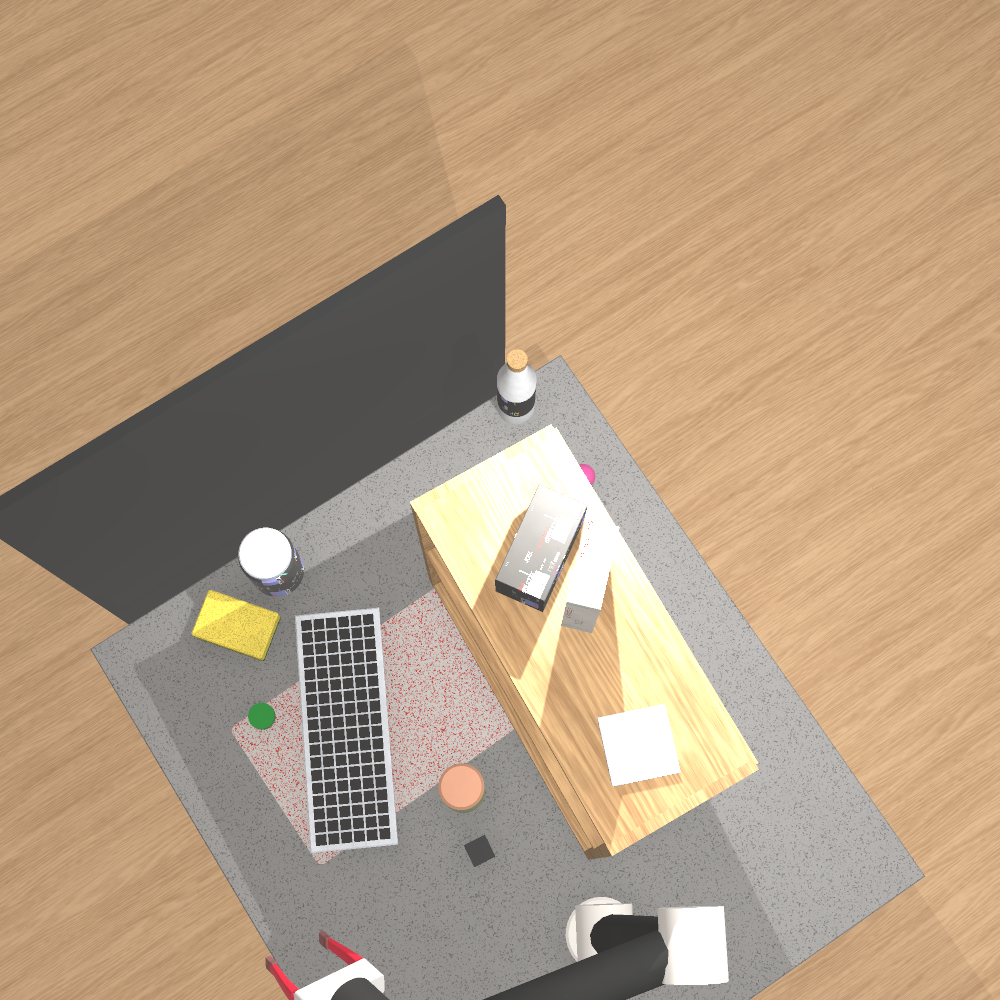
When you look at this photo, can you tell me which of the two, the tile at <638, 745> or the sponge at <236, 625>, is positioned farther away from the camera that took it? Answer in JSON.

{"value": "sponge"}

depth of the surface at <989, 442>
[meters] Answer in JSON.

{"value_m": 3.2}

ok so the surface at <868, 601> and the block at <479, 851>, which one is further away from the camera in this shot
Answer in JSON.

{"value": "surface at <868, 601>"}

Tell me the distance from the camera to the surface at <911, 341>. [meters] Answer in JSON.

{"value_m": 3.2}

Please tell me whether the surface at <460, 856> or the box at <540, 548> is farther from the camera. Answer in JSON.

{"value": "surface at <460, 856>"}

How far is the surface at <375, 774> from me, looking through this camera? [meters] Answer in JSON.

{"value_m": 2.3}

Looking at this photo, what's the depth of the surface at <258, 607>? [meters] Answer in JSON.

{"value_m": 2.3}

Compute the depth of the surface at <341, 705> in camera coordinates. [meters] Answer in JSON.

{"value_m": 2.3}

